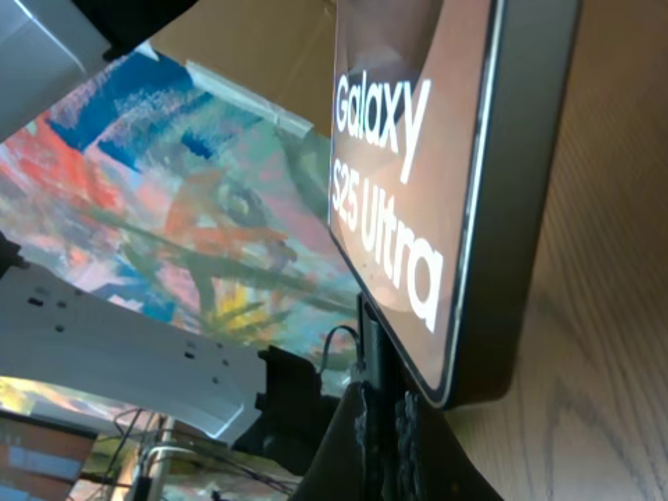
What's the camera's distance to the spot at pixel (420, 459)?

about 64 millimetres

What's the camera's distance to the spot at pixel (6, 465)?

about 1702 millimetres

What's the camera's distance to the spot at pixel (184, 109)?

about 828 millimetres

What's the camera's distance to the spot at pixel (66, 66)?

about 203 millimetres

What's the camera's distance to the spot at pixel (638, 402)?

about 259 millimetres

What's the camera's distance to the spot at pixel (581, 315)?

about 315 millimetres

